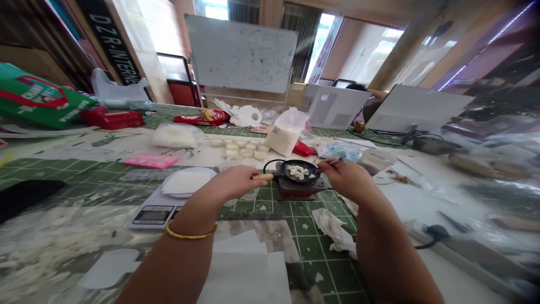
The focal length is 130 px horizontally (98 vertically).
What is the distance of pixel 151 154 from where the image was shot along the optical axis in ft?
1.521

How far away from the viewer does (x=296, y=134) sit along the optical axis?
0.537m

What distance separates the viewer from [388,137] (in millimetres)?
1020

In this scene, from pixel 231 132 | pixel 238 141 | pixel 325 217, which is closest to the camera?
pixel 325 217

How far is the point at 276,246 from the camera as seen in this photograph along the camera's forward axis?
268 mm

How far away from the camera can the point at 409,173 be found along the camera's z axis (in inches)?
22.41

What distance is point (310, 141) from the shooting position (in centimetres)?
72.7

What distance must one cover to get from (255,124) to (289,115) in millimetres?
396

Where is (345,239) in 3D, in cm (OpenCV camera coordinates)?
(15.7, 24.6, 28.5)

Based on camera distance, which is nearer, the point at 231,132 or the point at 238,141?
the point at 238,141

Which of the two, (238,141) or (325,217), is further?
(238,141)

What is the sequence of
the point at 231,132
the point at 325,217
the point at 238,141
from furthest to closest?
the point at 231,132 → the point at 238,141 → the point at 325,217

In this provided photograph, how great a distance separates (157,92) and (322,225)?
10.411 ft

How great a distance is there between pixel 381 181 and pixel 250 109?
0.895 meters

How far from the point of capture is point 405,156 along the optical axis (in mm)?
756

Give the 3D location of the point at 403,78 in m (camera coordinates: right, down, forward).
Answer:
(1.631, -1.229, 1.640)

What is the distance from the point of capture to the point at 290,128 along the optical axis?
1.667 feet

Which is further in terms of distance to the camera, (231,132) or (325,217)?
(231,132)

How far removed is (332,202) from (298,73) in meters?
2.545

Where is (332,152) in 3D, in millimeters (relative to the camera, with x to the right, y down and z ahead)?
(254, -4, 561)

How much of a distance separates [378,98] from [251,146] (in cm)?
170.3

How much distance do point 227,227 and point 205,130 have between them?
24.55 inches

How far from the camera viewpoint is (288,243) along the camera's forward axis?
0.272 m
